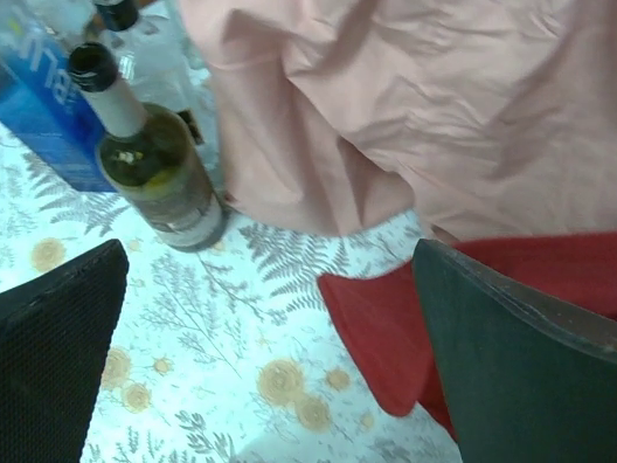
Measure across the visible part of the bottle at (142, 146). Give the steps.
Physical size ~ 7.3 cm
Edge pixels: (100, 167), (187, 126)
Apparent size = sqrt((187 - 100)**2 + (167 - 126)**2) = 96 px
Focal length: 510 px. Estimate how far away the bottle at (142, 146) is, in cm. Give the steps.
Distance = focal length * physical size / apparent size = 510 * 7.3 / 96 = 38.8 cm
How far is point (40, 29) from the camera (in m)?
0.403
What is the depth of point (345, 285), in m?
0.343
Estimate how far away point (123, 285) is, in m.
0.146
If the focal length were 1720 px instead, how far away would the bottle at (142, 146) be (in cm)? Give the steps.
Distance = focal length * physical size / apparent size = 1720 * 7.3 / 96 = 130.8 cm
